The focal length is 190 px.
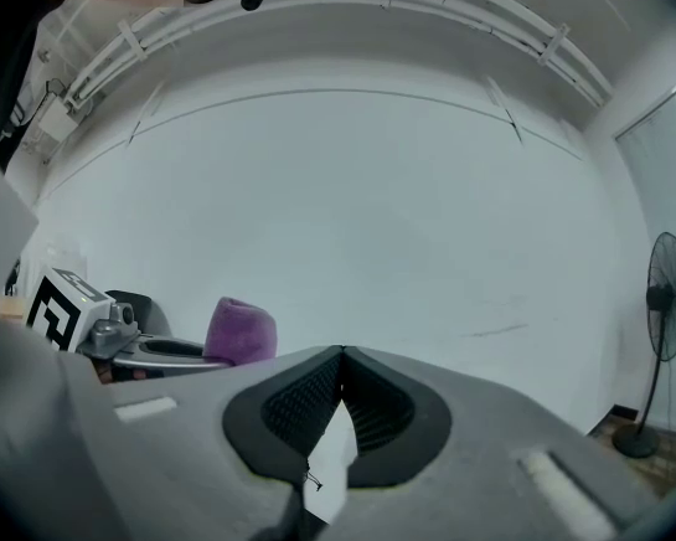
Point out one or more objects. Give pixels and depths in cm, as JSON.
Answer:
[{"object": "cloth", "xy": [240, 329], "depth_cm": 15.9}]

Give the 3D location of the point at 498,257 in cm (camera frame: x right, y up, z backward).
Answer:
(59.1, 4.0, -55.9)

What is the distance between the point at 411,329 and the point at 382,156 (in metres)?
0.624

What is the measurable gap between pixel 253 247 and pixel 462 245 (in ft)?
2.349

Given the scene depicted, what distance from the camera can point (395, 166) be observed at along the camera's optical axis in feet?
2.027

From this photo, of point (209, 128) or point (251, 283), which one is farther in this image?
point (209, 128)

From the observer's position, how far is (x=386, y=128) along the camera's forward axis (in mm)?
644

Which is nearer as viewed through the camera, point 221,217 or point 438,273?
point 438,273

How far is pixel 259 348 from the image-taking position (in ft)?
0.540

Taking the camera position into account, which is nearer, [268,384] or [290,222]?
[268,384]

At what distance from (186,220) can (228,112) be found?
60.8 cm

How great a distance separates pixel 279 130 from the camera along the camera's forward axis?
2.161 feet

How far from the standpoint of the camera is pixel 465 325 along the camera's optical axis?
53.7 cm

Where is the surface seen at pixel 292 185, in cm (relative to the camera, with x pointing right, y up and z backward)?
(-16.7, 30.1, -62.1)

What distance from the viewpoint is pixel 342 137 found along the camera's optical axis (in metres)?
0.642

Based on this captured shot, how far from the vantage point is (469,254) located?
56.6cm

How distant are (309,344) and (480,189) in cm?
86.0

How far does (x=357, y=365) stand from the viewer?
0.091 m
